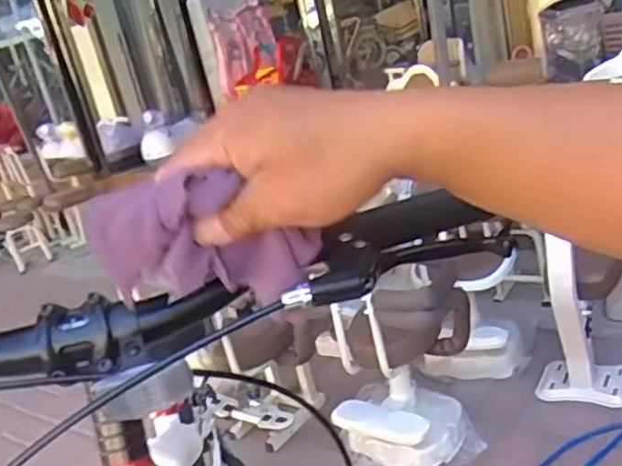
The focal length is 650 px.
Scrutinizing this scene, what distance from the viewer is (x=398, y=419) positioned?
135.1 cm

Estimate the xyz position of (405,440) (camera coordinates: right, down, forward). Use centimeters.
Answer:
(19.4, 42.4, 132.3)

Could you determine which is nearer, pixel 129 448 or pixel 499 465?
pixel 129 448

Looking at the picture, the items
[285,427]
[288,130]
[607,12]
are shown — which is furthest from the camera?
[607,12]

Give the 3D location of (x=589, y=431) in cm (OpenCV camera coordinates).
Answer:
(59.1, 42.2, 134.8)

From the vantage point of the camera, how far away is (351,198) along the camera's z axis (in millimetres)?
343

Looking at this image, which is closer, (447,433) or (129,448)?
(129,448)

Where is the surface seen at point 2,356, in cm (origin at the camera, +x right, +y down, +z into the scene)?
(-17.6, 7.0, 38.3)

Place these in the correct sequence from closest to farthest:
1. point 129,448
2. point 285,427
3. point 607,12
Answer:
point 129,448 < point 285,427 < point 607,12

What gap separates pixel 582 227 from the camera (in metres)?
0.351

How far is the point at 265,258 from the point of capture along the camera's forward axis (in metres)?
0.386

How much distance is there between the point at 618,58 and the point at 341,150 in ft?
6.166

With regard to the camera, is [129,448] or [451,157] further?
[129,448]

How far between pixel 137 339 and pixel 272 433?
1.199 metres

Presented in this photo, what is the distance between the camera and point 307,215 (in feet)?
1.125

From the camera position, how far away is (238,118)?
33.4cm

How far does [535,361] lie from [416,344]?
52.6 cm

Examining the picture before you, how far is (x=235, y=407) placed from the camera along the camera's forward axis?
5.282 feet

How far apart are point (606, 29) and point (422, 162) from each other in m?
2.062

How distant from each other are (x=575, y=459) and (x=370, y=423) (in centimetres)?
41.6

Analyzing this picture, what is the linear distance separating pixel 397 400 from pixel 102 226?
1.142m

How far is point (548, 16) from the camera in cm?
232.8

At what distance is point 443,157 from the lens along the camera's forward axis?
33.7cm
